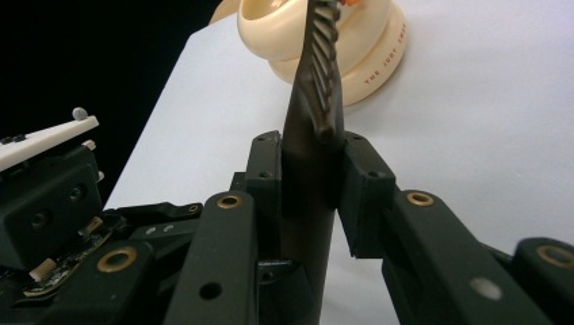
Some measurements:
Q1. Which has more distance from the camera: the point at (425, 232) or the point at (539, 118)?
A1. point at (539, 118)

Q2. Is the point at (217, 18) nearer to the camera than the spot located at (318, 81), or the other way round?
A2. spot located at (318, 81)

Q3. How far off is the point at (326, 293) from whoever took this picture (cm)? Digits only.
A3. 19.0

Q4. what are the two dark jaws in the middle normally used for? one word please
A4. gripping

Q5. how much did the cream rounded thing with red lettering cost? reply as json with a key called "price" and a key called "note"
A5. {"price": null, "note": "can't tell the price from the photo"}

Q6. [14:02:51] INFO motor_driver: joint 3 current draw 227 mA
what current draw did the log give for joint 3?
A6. 227 mA

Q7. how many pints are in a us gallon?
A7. 8 pints

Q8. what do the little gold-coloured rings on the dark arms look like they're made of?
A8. they look like they're made of a brass-coloured metal.

